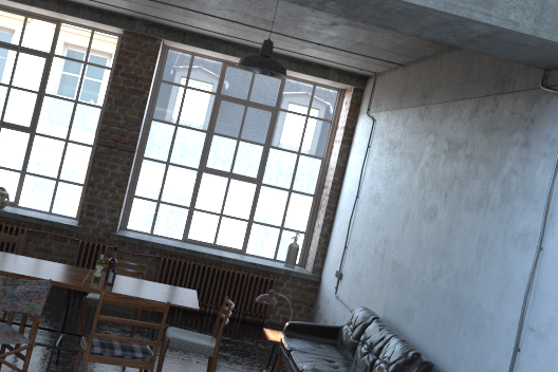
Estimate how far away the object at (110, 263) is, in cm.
868.3
